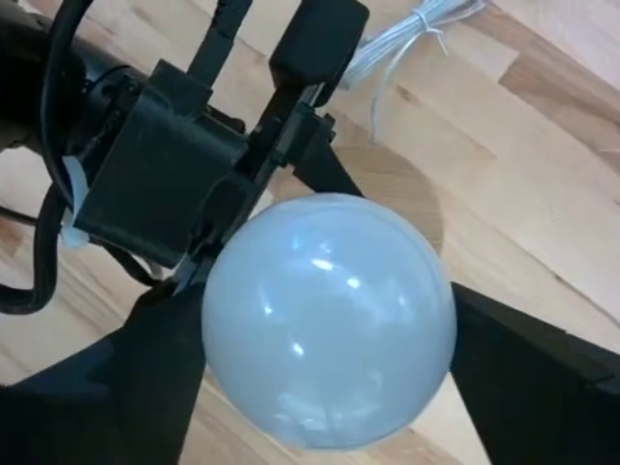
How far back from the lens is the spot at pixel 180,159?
I'd say 12 cm.

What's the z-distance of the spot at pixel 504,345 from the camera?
That's 8 cm.

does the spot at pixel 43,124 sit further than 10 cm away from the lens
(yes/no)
yes

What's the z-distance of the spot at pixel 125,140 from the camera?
The spot at pixel 125,140 sits about 12 cm away.

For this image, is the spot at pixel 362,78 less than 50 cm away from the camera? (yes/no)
yes

